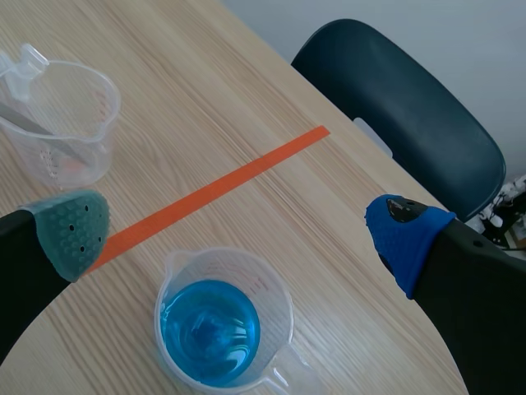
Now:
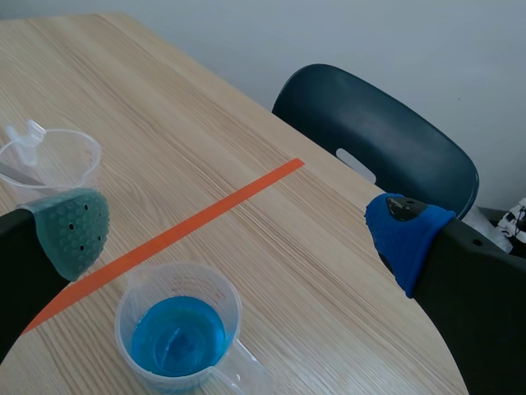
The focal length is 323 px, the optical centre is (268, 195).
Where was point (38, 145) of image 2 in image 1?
[35, 77]
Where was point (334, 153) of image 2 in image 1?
[354, 122]
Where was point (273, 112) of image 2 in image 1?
[293, 65]
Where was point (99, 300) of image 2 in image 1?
[113, 274]
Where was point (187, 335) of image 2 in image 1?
[215, 321]
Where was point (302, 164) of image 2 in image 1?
[328, 133]
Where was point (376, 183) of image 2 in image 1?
[393, 158]
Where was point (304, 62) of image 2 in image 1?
[319, 12]
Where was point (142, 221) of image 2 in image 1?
[157, 183]
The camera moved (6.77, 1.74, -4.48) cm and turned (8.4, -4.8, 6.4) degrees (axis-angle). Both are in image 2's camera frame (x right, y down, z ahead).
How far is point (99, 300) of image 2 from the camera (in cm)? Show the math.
Match in image 1: (113, 274)
Lens distortion: small
With the camera's turn undone = (113, 274) rotated by (-8.4, 4.8, -6.4) degrees = (151, 338)
Disparity in x = 151 - 99 = 52 px
Pixels from centre = 151 - 268 = -117 px
Depth = (focal length * move right - pixels from centre * move ahead) / disparity = (323 * 6.77 - (-117) * (-4.48)) / 52 = (2186.71 - 524.16) / 52 = 1662.55 / 52 = 32.0 cm
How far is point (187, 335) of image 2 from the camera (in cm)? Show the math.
Match in image 1: (215, 321)
Lens distortion: small
With the camera's turn undone = (215, 321) rotated by (-8.4, 4.8, -6.4) degrees = (258, 382)
Disparity in x = 258 - 187 = 71 px
Pixels from centre = 258 - 268 = -10 px
Depth = (focal length * move right - pixels from centre * move ahead) / disparity = (323 * 6.77 - (-10) * (-4.48)) / 71 = (2186.71 - 44.8) / 71 = 2141.91 / 71 = 30.2 cm
